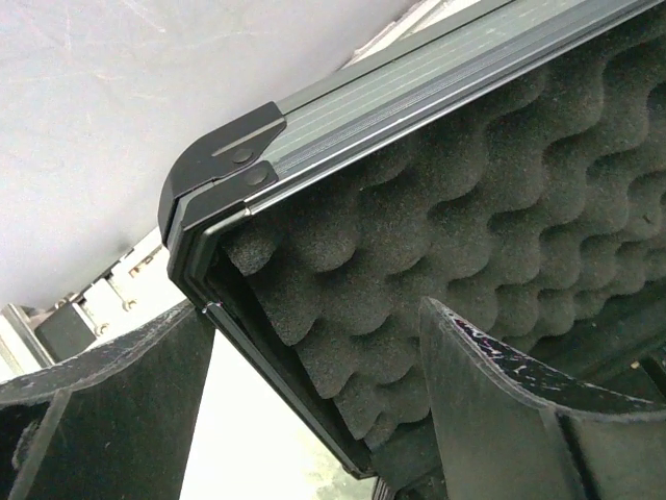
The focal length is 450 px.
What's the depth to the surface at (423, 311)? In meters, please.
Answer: The camera is 0.142 meters from the surface at (423, 311).
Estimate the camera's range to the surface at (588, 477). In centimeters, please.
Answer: The depth is 5.5 centimeters.
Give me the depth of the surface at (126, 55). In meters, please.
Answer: It's 0.267 meters away.
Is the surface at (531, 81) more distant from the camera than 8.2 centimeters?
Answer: yes
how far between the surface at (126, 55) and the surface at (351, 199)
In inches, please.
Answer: Best guess: 7.7 inches.
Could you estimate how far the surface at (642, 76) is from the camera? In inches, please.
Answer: Roughly 6.9 inches.
